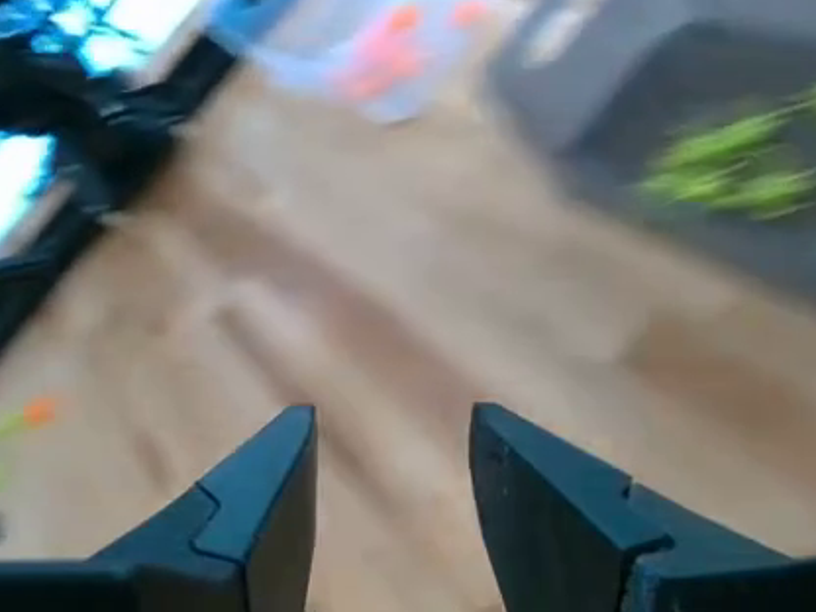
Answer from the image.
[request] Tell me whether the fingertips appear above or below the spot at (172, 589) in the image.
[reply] Above.
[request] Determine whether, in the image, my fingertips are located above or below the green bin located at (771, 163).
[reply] Below.
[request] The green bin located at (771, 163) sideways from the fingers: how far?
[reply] Right 187 mm.
